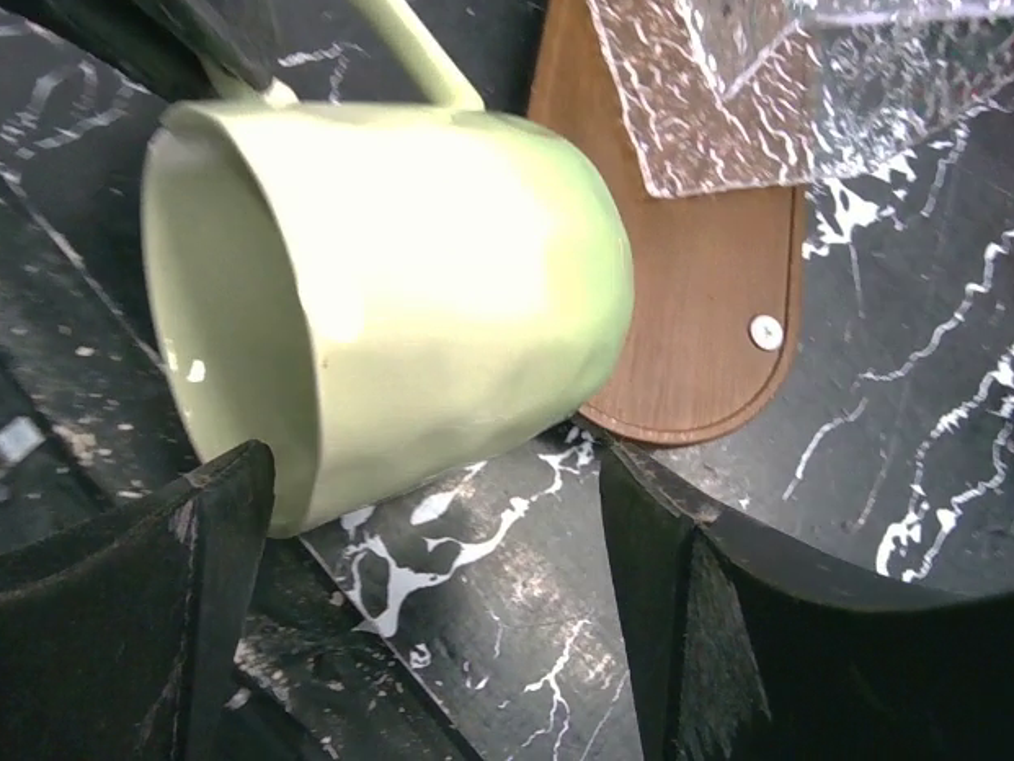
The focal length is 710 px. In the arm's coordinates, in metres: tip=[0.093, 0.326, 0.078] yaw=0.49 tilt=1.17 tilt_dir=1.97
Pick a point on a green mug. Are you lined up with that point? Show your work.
Green mug: at (389, 255)
Going straight down, the gripper lands at: (432, 460)
Error right in the picture ≈ -0.014 m
Error up in the picture ≈ 0.027 m
Picture right, in the arm's axes = (cos(yaw), sin(yaw)) = (cos(0.49), sin(0.49)) = (0.882, 0.471)
Picture up, in the arm's axes = (-sin(yaw), cos(yaw)) = (-0.471, 0.882)
Move = error right · picture right + error up · picture up = -0.014 · (0.882, 0.471) + 0.027 · (-0.471, 0.882) = (-0.025, 0.017) m
Target = tip + move = (0.093, 0.326) + (-0.025, 0.017) = (0.068, 0.343) m
Distance to move = √((-0.025)² + 0.017²) = 0.030 m
Lined up (within 0.02 m)? 0.030 ≥ 0.02, so no
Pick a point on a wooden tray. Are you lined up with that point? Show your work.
Wooden tray: at (716, 242)
Going straight down, the gripper lands at: (432, 460)
Error right in the picture ≈ 0.097 m
Error up in the picture ≈ 0.078 m
Picture right, in the arm's axes = (cos(yaw), sin(yaw)) = (cos(0.49), sin(0.49)) = (0.882, 0.471)
Picture up, in the arm's axes = (-sin(yaw), cos(yaw)) = (-0.471, 0.882)
Move = error right · picture right + error up · picture up = 0.097 · (0.882, 0.471) + 0.078 · (-0.471, 0.882) = (0.049, 0.114) m
Target = tip + move = (0.093, 0.326) + (0.049, 0.114) = (0.142, 0.440) m
Distance to move = √(0.049² + 0.114²) = 0.124 m
Lined up (within 0.02 m)? 0.124 ≥ 0.02, so no
